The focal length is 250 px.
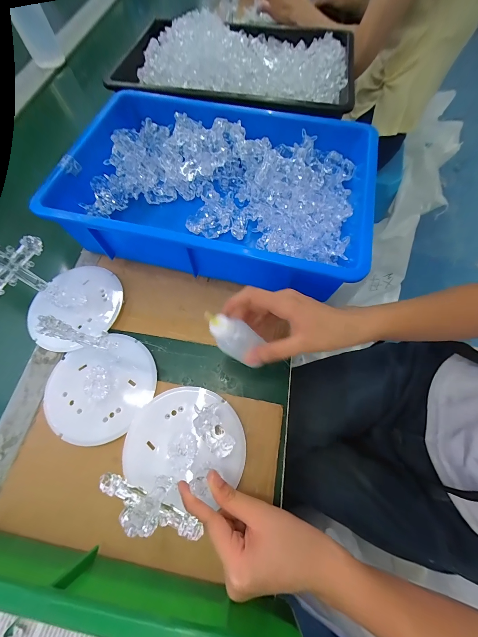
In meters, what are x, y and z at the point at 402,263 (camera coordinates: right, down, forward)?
(0.600, -0.203, 0.917)

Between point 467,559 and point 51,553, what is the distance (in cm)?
47.5

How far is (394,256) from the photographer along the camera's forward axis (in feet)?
2.962

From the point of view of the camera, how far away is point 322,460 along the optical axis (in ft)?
1.281

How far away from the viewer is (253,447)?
28.2 centimetres

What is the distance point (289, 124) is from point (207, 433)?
1.463ft

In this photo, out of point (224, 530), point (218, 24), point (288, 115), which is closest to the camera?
point (224, 530)

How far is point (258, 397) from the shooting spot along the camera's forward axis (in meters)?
0.305

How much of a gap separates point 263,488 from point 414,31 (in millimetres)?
904

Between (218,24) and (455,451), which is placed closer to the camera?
(455,451)

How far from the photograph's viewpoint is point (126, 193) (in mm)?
401

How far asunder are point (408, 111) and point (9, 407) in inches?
44.62

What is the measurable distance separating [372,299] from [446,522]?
76.8 centimetres

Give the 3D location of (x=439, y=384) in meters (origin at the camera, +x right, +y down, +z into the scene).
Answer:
(0.300, 0.100, 0.374)

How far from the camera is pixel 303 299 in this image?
0.249 metres

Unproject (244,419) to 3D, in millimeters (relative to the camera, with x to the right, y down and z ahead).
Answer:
(7, 120, 293)

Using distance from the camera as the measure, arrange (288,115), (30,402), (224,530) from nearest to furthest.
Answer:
(224,530)
(30,402)
(288,115)

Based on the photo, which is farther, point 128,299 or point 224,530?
point 128,299

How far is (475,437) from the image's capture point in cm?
29.5

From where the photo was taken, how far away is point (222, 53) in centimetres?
40.6

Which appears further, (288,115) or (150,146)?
(150,146)

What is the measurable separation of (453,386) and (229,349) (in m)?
0.345

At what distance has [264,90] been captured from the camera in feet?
1.333
